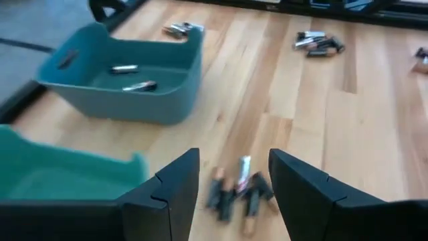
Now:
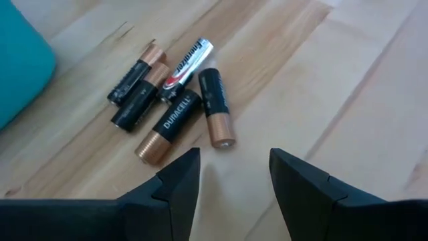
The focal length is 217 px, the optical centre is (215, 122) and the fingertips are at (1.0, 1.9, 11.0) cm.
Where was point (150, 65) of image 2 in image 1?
[220, 180]
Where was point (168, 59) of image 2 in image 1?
[228, 173]
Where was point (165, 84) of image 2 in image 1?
[236, 189]
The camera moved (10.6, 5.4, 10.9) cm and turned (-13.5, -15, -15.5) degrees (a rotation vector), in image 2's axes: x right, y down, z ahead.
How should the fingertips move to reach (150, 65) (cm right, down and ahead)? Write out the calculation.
Match in image 1: (220, 180)
Lens distortion: small
Corrected for the turn = (220, 180) rotated by (13.5, 15, 15.5) degrees = (268, 136)
Shift in x = 268 - 150 = 118 px
Pixels from centre = 268 - 215 = 53 px
Depth = (focal length * move right - pixels from centre * move ahead) / shift = (217 * 10.6 - 53 * 10.9) / 118 = (2300.2 - 577.7) / 118 = 1722.5 / 118 = 14.6 cm
Right of the camera = (x - centre x) * depth / focal length = (150 - 215) * 14.6 / 217 = -4.4 cm
Down from the camera = (y - centre y) * depth / focal length = (65 - 122) * 14.6 / 217 = -3.8 cm
From the fingertips = (right, down, depth) - fingertips = (-4.4, -3.8, 14.6) - (1.0, 1.9, 11.0) = (-5.4, -5.7, 3.6) cm
Would the fingertips close on that exact spot? no
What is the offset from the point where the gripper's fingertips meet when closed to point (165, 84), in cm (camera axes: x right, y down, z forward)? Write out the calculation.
Match in image 1: (236, 189)
Lens distortion: small
Corrected for the turn = (236, 189) rotated by (13.5, 15, 15.5) degrees = (281, 149)
Shift in x = 281 - 165 = 116 px
Pixels from centre = 281 - 215 = 66 px
Depth = (focal length * move right - pixels from centre * move ahead) / shift = (217 * 10.6 - 66 * 10.9) / 116 = (2300.2 - 719.4) / 116 = 1580.8 / 116 = 13.6 cm
Right of the camera = (x - centre x) * depth / focal length = (165 - 215) * 13.6 / 217 = -3.1 cm
Down from the camera = (y - centre y) * depth / focal length = (84 - 122) * 13.6 / 217 = -2.4 cm
From the fingertips = (right, down, depth) - fingertips = (-3.1, -2.4, 13.6) - (1.0, 1.9, 11.0) = (-4.1, -4.3, 2.6) cm
Would the fingertips close on that exact spot? no
